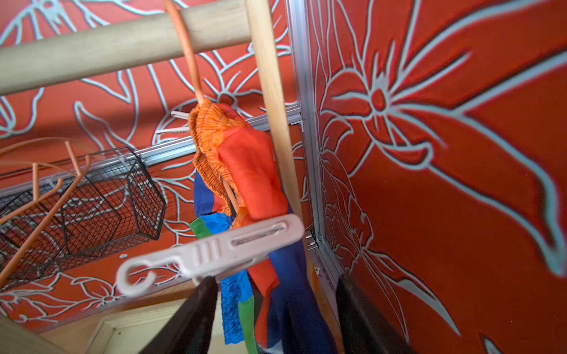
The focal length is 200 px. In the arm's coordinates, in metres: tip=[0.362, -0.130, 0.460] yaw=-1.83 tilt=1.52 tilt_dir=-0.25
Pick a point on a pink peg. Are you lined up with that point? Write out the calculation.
Pink peg: pixel (221, 247)
Going straight down, the gripper lands at: (278, 285)
Error right in the image ≈ -0.018 m
Error up in the image ≈ -0.002 m
Image right, in the arm's axes = (cos(yaw), sin(yaw)) = (cos(-1.83), sin(-1.83)) = (-0.256, -0.967)
Image up, in the arm's axes = (-sin(yaw), cos(yaw)) = (0.967, -0.256)
Move = error right * image right + error up * image up = -0.018 * (-0.256, -0.967) + (-0.002) * (0.967, -0.256) = (0.003, 0.018) m
Target = tip + move = (0.362, -0.130) + (0.003, 0.018) = (0.365, -0.112) m
Length of the move = sqrt(0.003^2 + 0.018^2) = 0.018 m
Lined up (within 0.02 m)? 0.018 < 0.02, so yes
